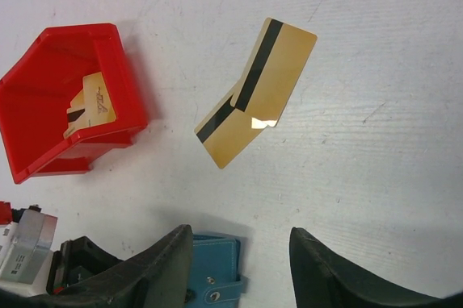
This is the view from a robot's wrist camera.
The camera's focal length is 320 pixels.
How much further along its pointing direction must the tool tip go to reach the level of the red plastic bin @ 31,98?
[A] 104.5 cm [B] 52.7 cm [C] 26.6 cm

[C]

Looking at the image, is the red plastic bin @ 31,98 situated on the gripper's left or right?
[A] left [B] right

[A]

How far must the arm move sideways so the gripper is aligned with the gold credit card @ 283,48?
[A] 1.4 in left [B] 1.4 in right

[B]

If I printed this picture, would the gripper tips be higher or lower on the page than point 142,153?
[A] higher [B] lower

[B]

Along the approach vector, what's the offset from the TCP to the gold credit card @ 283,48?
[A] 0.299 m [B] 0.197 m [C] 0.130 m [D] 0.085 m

[B]

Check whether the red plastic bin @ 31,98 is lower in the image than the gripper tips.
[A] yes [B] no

[B]

